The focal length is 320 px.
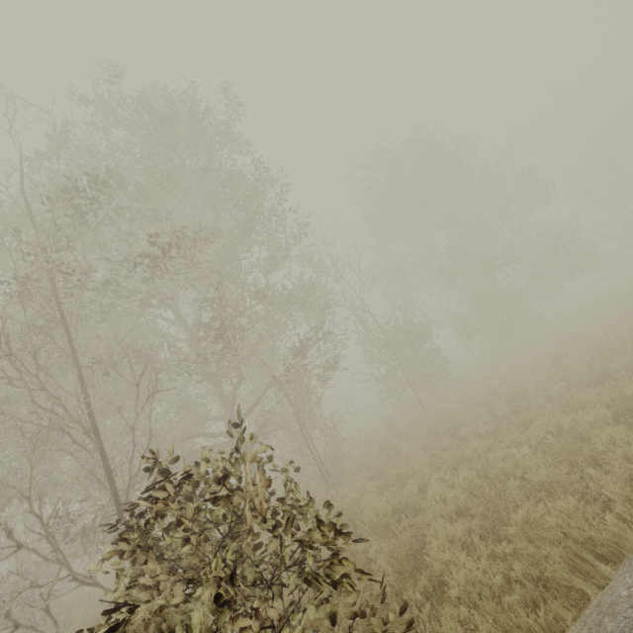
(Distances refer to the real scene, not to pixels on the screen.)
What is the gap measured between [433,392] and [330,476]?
10.8m

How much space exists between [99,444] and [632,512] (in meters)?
8.93

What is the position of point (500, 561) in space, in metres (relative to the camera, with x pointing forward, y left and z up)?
(4.15, -2.42, -3.21)

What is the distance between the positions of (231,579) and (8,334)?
6864mm

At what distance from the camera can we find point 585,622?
276 cm

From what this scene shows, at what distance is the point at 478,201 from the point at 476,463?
23925 mm

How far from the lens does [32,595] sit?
1127 centimetres

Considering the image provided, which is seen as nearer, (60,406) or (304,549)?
(304,549)

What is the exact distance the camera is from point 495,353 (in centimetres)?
2141

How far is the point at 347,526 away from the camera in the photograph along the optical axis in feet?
13.0

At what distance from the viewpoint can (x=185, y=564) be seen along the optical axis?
3260mm

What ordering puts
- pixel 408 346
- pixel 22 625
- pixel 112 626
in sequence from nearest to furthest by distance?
pixel 112 626
pixel 22 625
pixel 408 346

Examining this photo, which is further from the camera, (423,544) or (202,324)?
(202,324)

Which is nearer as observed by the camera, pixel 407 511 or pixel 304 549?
pixel 304 549

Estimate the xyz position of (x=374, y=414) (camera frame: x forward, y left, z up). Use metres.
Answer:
(23.11, -4.22, -7.19)

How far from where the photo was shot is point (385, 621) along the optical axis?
312 centimetres

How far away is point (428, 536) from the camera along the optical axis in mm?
5375

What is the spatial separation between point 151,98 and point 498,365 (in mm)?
20809

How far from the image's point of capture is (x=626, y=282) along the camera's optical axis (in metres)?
22.4

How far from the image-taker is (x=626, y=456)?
4.66m

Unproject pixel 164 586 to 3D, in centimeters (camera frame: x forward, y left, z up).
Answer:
(295, 141, -251)

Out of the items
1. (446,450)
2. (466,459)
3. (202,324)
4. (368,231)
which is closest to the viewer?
(466,459)
